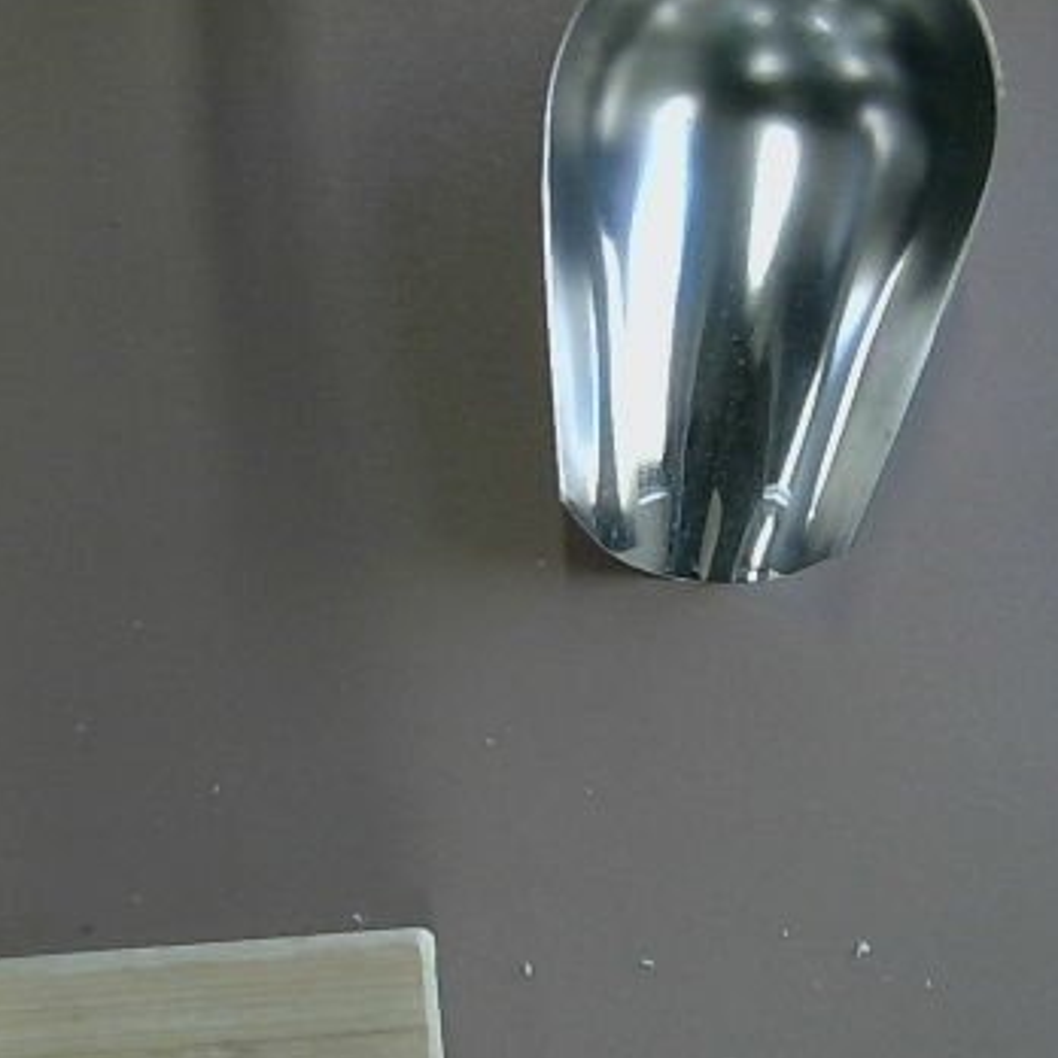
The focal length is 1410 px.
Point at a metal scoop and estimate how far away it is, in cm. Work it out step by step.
Pixel: (773, 104)
Endpoints: (548, 247), (962, 247)
Apparent size = 962 - 548 = 414 px
True size ≈ 9.0 cm
Distance = focal length × true size / apparent size = 1410 × 9.0 / 414 = 30.7 cm
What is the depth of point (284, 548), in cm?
33.9
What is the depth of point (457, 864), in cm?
33.8
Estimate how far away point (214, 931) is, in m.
0.34
